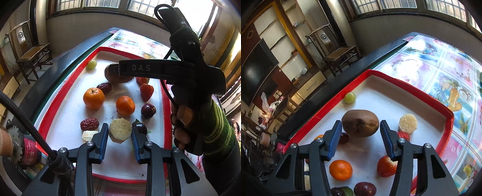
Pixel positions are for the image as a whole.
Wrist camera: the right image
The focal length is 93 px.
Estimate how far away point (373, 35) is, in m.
1.271
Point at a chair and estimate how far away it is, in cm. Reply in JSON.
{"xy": [337, 55], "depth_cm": 112.4}
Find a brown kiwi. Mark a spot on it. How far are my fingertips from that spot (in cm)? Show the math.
Where the fingertips would meet: at (361, 124), depth: about 12.9 cm
Brown kiwi: at (360, 125), depth: about 11.5 cm
Ahead = object depth - fingertip depth = 11.5 - 12.9 = -1.4 cm
Right of the fingertips: about -0.1 cm
Down from the fingertips: about -0.3 cm
Straight-line distance = sqrt(ahead^2 + right^2 + down^2) = sqrt((-1.4)^2 + (-0.1)^2 + (-0.3)^2) = 1.4 cm
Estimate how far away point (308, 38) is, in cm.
122.3
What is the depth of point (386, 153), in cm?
11.6
